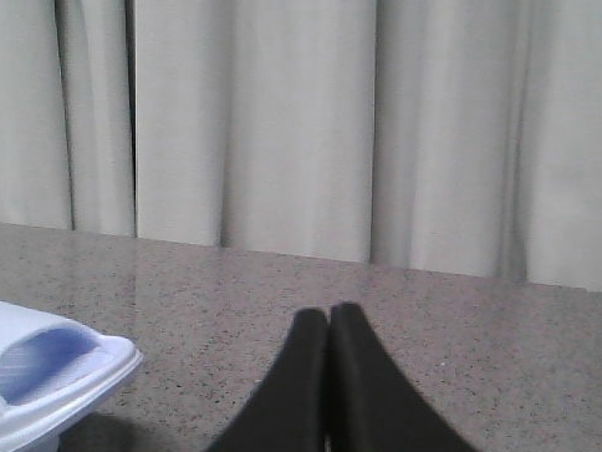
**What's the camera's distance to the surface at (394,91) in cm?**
63.9 centimeters

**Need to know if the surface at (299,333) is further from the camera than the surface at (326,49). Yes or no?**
No

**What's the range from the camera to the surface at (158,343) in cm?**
47.7 centimeters

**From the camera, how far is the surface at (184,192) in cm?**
68.4 centimeters

